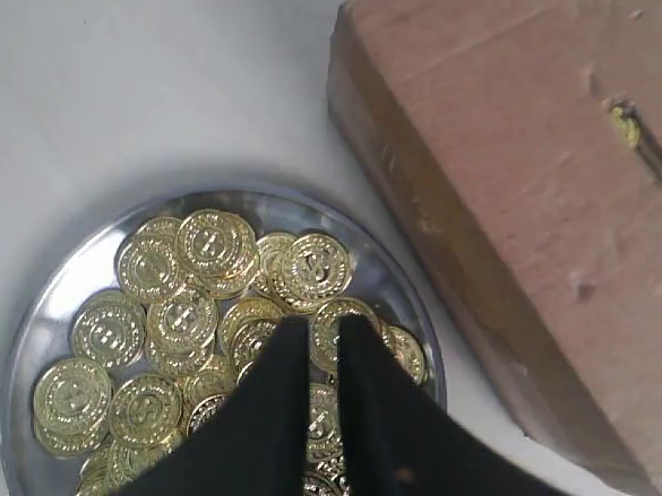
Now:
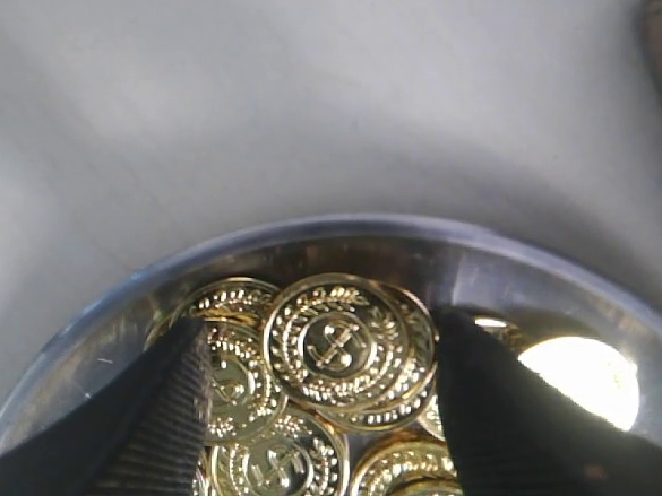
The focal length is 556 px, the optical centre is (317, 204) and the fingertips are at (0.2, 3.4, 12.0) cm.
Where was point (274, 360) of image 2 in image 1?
[180, 251]
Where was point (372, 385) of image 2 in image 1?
[226, 262]
